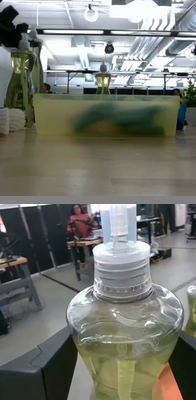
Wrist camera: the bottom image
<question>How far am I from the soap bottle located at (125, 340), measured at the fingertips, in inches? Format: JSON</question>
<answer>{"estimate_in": 1.2}</answer>
